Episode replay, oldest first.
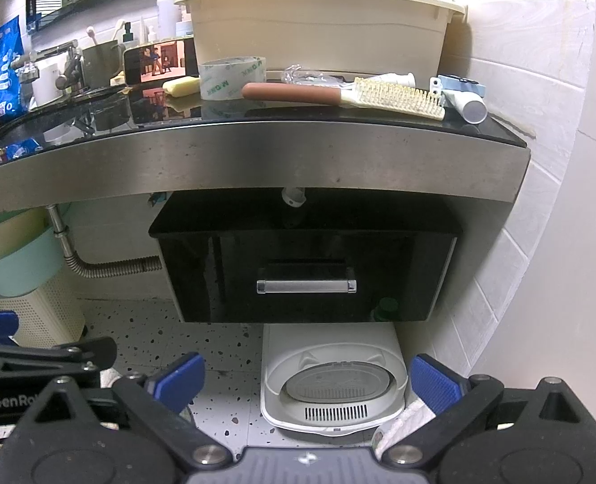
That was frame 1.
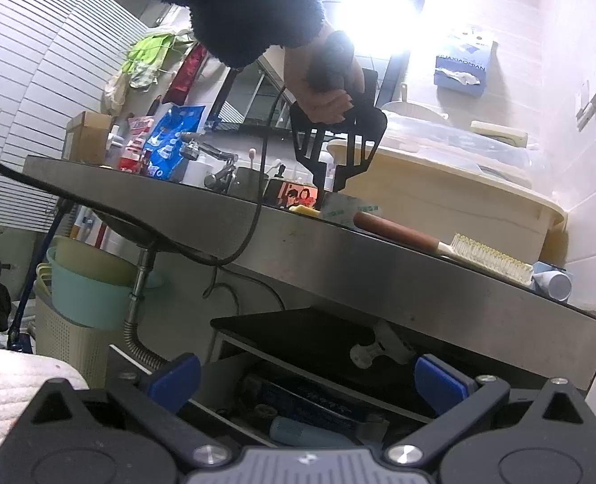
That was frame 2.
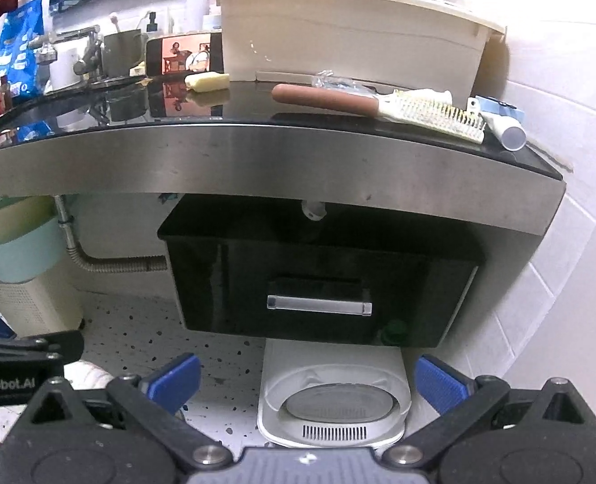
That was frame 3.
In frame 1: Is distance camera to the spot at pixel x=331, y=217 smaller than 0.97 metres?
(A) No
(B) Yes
(B)

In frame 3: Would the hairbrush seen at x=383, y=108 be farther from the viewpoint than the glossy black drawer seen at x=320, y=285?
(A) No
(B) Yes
(A)

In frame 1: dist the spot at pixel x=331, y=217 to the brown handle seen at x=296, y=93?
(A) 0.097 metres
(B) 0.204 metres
(B)

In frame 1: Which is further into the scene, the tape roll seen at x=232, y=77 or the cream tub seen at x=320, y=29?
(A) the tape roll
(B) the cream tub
(B)

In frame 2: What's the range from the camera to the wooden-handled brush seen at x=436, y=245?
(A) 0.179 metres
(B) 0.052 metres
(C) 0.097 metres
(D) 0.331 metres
(D)

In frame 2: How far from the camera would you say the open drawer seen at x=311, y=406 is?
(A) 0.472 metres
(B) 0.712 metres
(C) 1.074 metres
(A)

